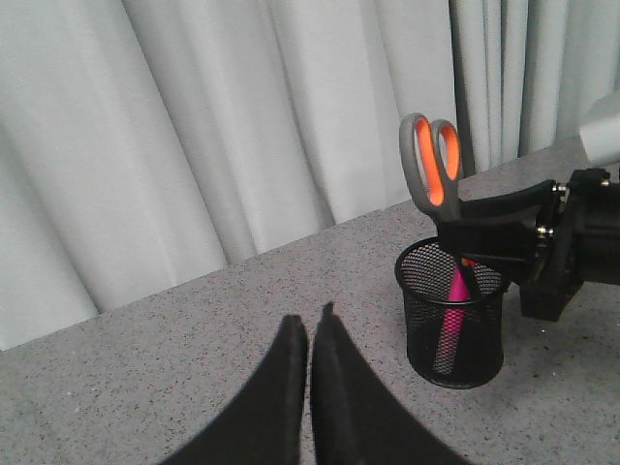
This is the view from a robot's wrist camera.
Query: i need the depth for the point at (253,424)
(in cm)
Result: approx. 6.8 centimeters
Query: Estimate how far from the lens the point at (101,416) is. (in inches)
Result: approx. 17.1 inches
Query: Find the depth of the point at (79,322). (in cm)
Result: approx. 55.3 centimeters
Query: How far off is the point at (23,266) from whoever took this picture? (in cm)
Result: approx. 49.8 centimeters
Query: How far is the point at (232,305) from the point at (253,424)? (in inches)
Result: approx. 18.9 inches
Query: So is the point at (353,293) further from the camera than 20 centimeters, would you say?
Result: yes
